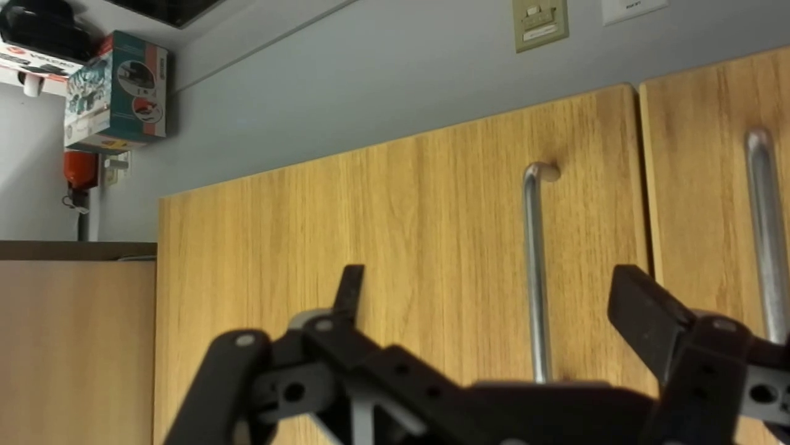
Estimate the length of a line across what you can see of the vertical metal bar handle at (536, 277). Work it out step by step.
Real size ≈ 9.4 cm
Opposite edges: (533, 369), (542, 162)
Apparent size = √((542 − 533)² + (369 − 162)²) = 207 px
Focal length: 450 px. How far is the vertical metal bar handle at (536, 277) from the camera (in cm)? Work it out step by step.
Depth = focal length × real size / apparent size = 450 × 9.4 / 207 = 20.4 cm
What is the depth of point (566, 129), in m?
0.225
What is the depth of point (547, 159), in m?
0.230
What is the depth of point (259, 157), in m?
0.998
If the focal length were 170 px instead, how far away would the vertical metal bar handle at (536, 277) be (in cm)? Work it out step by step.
Depth = focal length × real size / apparent size = 170 × 9.4 / 207 = 7.7 cm
